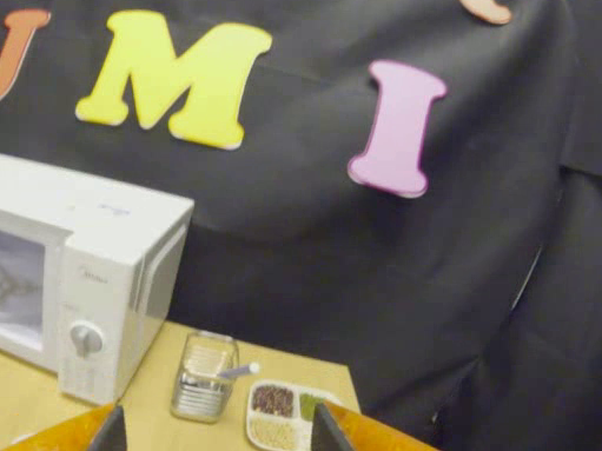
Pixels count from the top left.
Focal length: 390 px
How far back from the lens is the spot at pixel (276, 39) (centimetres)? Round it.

About 69 centimetres from the camera.

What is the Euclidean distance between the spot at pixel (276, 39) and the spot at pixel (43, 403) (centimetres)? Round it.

About 82 centimetres.

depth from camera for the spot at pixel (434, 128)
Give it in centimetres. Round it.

76 centimetres.

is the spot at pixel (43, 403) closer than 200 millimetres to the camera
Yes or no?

no

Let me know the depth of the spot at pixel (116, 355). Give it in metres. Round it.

About 0.37 metres.

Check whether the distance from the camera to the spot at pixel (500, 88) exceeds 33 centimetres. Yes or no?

yes

